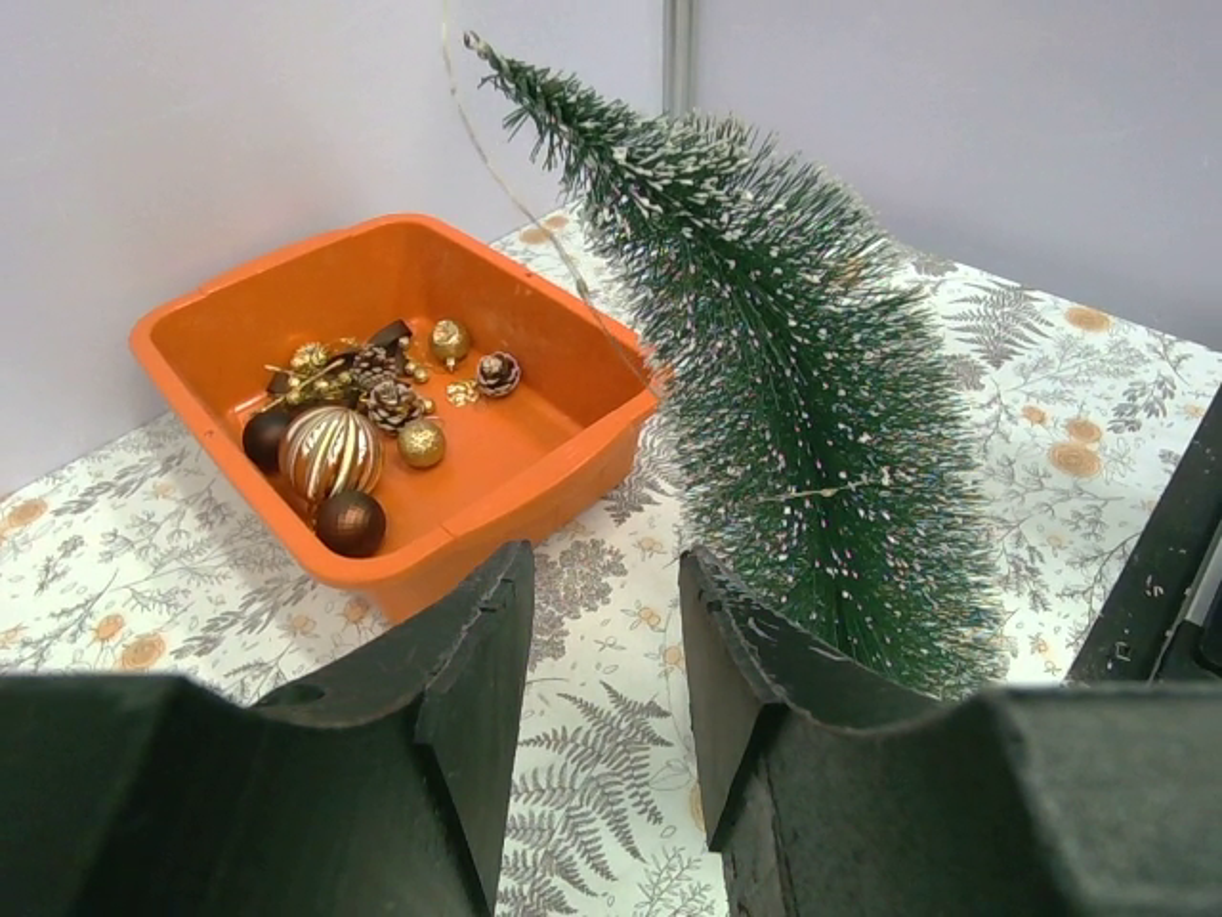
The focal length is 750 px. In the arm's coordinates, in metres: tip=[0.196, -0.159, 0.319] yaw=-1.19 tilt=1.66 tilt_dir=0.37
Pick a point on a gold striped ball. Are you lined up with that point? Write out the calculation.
Gold striped ball: pixel (333, 444)
Where the gripper would land if lowered vertically: below the picture
Gap right in the picture ≈ -0.211 m
Gap up in the picture ≈ 0.304 m
Picture right, in the arm's axes = (cos(yaw), sin(yaw)) = (cos(-1.19), sin(-1.19)) = (0.372, -0.928)
Picture up, in the arm's axes = (-sin(yaw), cos(yaw)) = (0.928, 0.372)
Move = gap right × picture right + gap up × picture up = -0.211 × (0.372, -0.928) + 0.304 × (0.928, 0.372) = (0.204, 0.309) m
New position = tip + move = (0.196, -0.159) + (0.204, 0.309) = (0.400, 0.150) m
Distance to move = √(0.204² + 0.309²) = 0.370 m
Lined up (within 0.02 m)? 0.370 ≥ 0.02, so no
